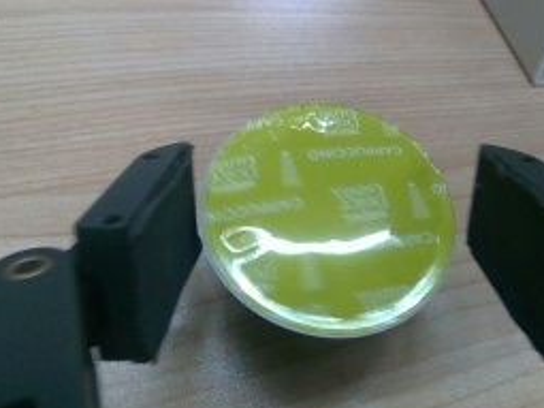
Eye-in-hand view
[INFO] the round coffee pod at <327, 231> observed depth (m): 0.092
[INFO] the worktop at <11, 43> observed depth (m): 0.162
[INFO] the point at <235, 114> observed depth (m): 0.151
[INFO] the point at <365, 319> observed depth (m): 0.085
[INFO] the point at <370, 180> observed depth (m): 0.098
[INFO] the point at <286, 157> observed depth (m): 0.100
